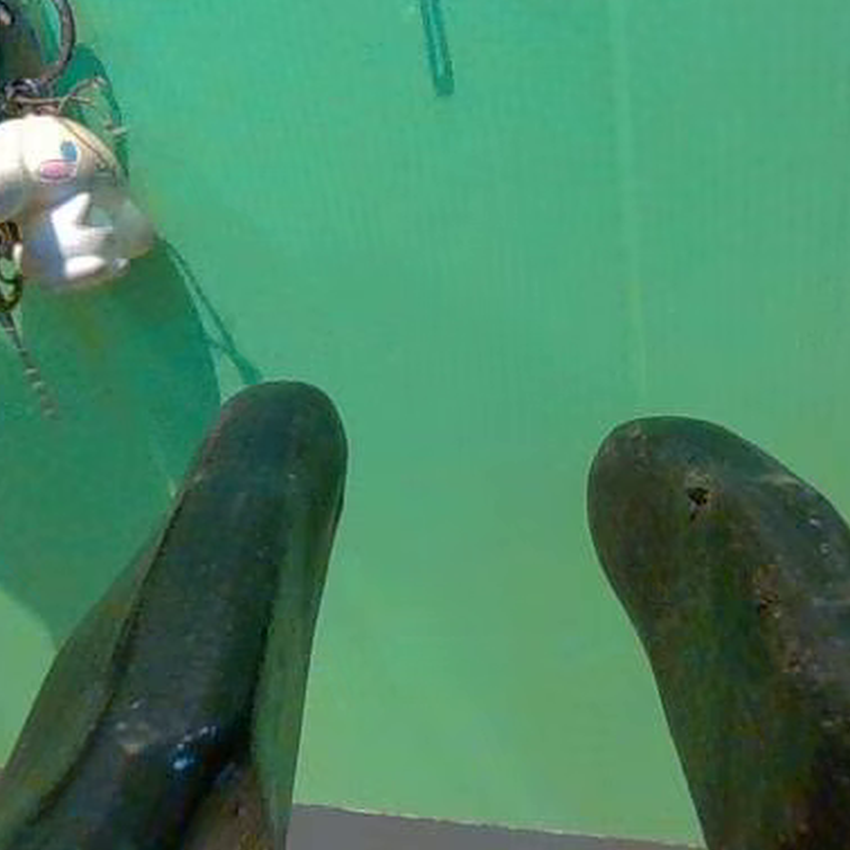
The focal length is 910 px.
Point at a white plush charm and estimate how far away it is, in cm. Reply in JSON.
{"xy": [43, 176], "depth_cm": 19.2}
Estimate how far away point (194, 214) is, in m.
0.202
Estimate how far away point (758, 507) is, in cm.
7.4
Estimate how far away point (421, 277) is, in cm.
20.2
